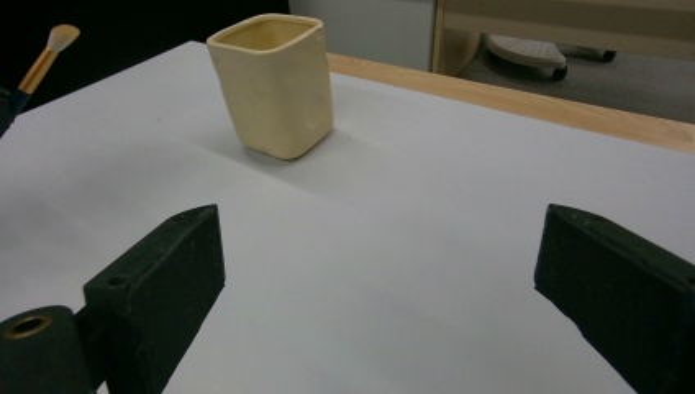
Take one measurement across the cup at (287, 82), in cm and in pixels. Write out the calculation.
Real size ≈ 9.8 cm
Edge pixels: (226, 103), (328, 69)
Apparent size = √((328 − 226)² + (103 − 69)²) = 108 px
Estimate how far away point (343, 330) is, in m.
0.215
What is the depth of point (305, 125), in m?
0.322
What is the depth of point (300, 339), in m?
0.214
